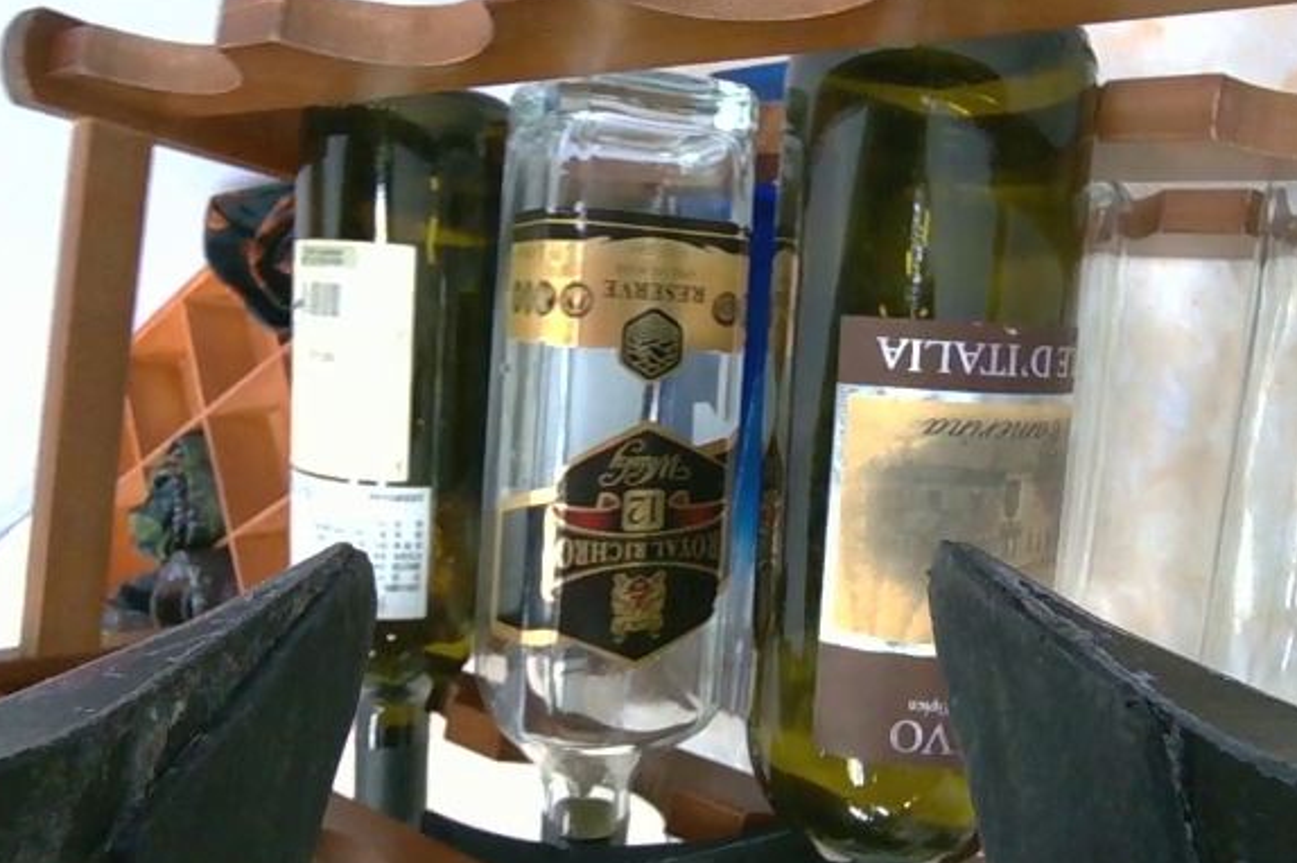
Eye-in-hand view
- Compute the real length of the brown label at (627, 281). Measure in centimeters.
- I'd put the brown label at (627, 281) at 6.4 cm.
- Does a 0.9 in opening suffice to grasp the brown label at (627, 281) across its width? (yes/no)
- No.
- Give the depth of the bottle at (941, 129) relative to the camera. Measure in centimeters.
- Roughly 20.5 cm from the viewpoint.
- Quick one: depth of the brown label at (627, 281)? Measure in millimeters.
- Its depth is about 262 mm.
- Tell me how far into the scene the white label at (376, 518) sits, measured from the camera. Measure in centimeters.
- Around 32.3 cm.
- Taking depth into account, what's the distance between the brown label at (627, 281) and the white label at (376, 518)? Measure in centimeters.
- About 12.6 cm, straight-line.
